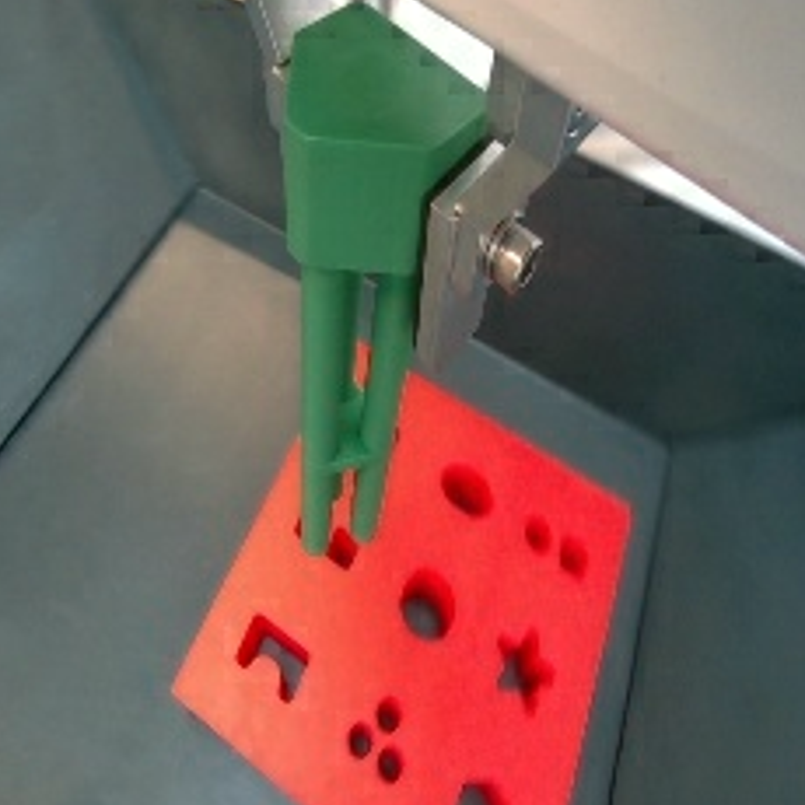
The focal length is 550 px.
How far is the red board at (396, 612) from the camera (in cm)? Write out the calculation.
Real size: about 22.9 cm
Opposite edges: (251, 538), (587, 710)
Size in the image = sqrt((587 - 251)^2 + (710 - 538)^2) = 377 px
Depth = focal length * real size / size in the image = 550 * 22.9 / 377 = 33.4 cm
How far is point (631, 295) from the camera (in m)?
0.42
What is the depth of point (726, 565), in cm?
37.9
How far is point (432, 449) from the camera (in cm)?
40.2
